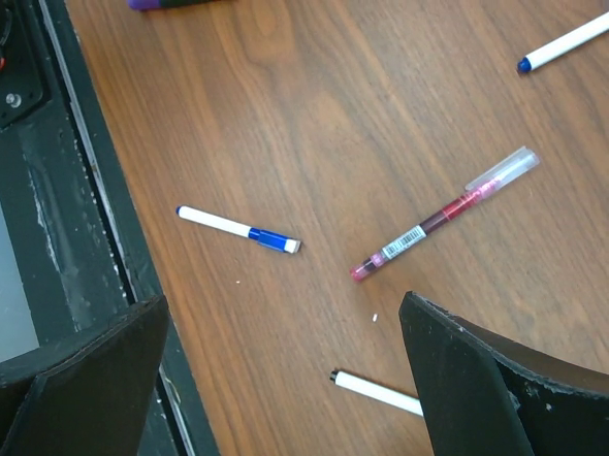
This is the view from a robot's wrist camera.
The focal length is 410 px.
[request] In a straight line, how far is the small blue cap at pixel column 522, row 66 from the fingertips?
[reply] 9.3 in in a straight line.
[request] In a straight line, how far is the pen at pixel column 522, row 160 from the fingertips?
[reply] 8.0 in in a straight line.
